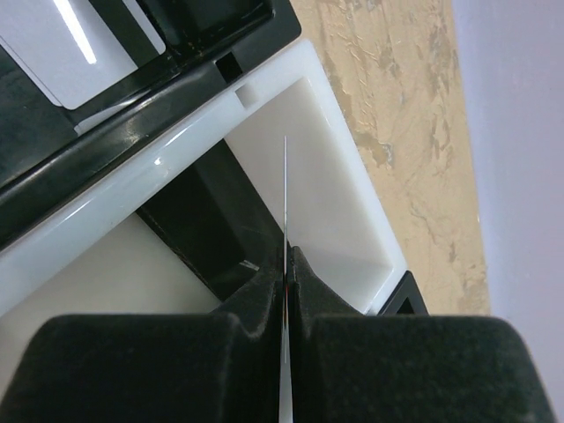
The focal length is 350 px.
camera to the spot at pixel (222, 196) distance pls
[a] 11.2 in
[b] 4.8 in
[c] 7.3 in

c

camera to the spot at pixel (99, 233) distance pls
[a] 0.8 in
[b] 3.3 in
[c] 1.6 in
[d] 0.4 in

b

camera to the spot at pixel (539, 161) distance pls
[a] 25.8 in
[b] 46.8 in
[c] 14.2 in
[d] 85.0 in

c

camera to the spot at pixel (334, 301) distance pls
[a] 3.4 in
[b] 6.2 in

a

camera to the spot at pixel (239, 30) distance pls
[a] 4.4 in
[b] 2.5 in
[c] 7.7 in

a

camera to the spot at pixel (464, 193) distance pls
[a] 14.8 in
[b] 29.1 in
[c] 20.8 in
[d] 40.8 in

a

